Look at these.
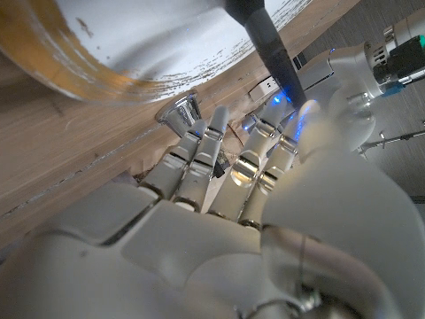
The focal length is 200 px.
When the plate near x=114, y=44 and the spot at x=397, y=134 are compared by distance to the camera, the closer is the plate near x=114, y=44.
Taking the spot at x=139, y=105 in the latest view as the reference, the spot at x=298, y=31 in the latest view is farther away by 0.15 meters.
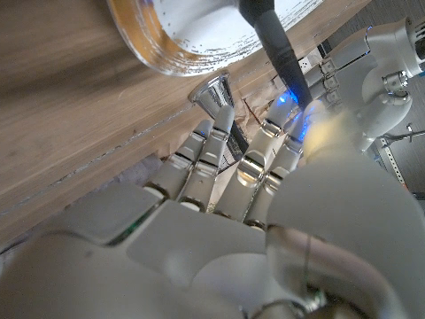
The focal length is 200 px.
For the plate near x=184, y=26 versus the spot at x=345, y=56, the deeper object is the spot at x=345, y=56.
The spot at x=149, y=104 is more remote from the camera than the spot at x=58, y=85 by 0.12 meters.
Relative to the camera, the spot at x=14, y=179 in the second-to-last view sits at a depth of 0.20 meters.
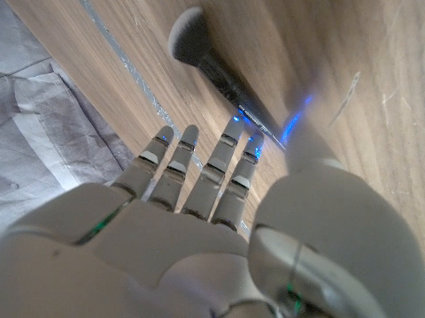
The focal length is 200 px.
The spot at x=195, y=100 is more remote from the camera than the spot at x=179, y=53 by 0.06 meters.
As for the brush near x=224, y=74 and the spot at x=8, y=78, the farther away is the spot at x=8, y=78.
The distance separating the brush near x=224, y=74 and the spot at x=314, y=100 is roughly 0.07 meters.
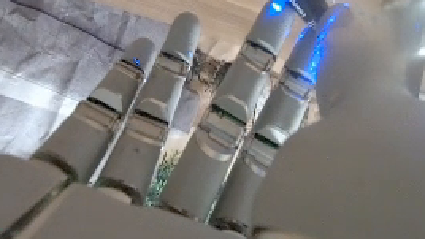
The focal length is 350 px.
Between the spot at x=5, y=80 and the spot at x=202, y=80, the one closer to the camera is the spot at x=5, y=80.
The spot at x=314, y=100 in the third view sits 0.13 meters from the camera.
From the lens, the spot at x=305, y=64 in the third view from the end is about 0.75 meters away.
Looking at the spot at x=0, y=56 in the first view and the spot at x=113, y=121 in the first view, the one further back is the spot at x=113, y=121 in the first view.
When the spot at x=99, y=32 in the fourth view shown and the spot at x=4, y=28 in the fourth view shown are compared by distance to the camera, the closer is the spot at x=4, y=28 in the fourth view shown.
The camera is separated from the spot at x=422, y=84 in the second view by 1.31 meters.
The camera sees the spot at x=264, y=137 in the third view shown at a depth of 0.18 meters.
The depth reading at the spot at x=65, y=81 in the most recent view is 0.51 meters.
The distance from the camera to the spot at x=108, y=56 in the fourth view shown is 0.54 meters.
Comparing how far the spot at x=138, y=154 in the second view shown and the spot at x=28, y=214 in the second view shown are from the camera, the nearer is the spot at x=28, y=214 in the second view shown.
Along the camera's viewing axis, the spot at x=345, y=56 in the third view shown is 0.11 meters out.
